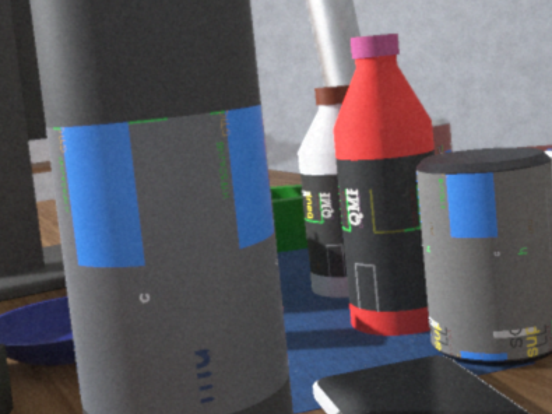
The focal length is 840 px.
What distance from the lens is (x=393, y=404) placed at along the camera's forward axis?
1.302 ft

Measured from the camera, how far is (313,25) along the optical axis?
971 millimetres

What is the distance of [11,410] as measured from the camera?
18.31 inches

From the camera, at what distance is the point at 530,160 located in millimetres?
436

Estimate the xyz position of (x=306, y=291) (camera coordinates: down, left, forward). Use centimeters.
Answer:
(6.4, -2.4, 64.2)

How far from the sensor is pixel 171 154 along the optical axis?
1.005 ft

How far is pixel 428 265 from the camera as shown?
46.9cm

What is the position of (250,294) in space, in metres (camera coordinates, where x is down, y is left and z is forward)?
(0.034, 0.010, 0.329)

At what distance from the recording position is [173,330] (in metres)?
0.316

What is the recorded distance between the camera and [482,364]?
1.486 feet

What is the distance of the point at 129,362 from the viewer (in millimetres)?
320
